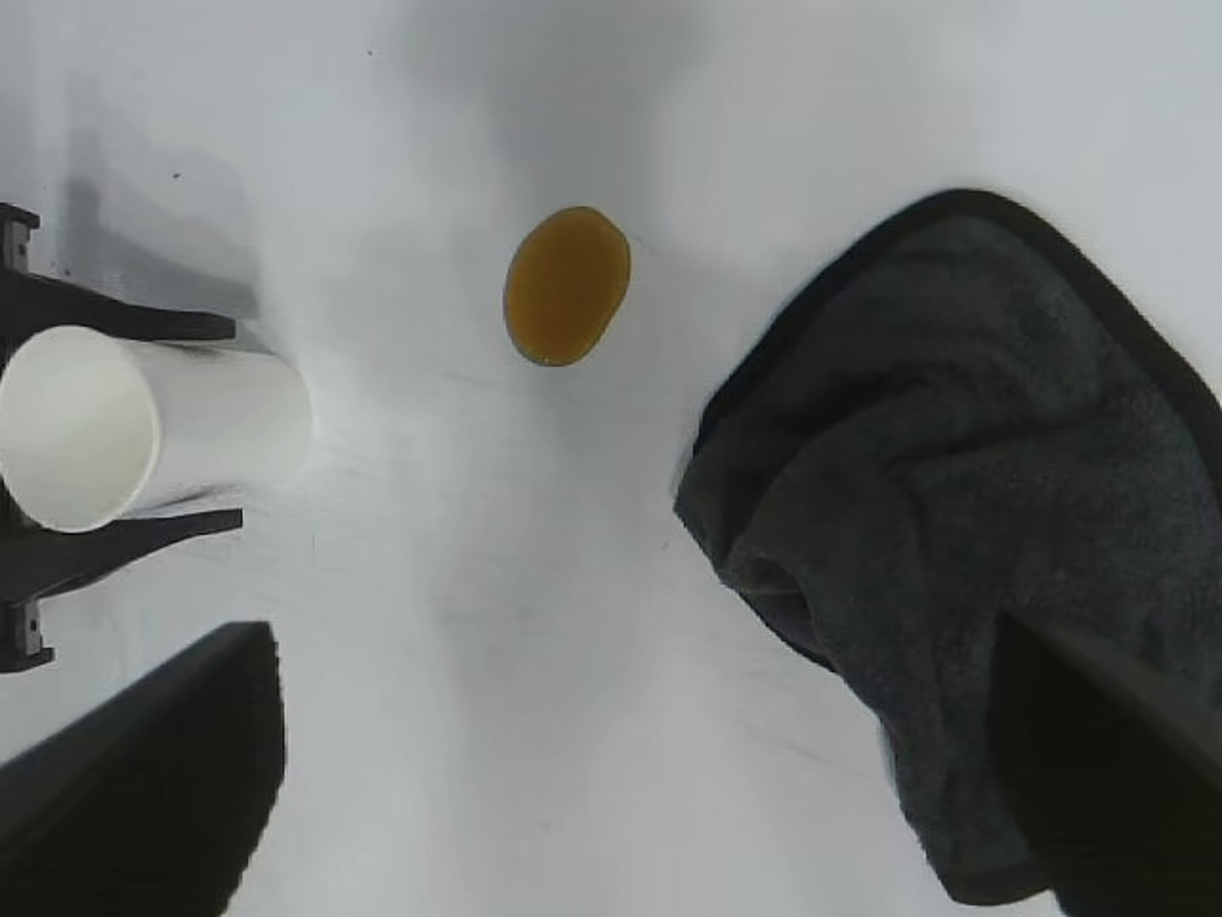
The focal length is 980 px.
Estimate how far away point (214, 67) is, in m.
0.385
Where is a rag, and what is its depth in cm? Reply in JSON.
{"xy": [974, 480], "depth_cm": 26.6}
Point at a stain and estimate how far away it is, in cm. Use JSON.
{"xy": [568, 285], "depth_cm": 32.4}
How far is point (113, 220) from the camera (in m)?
0.404
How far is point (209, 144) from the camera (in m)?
0.386
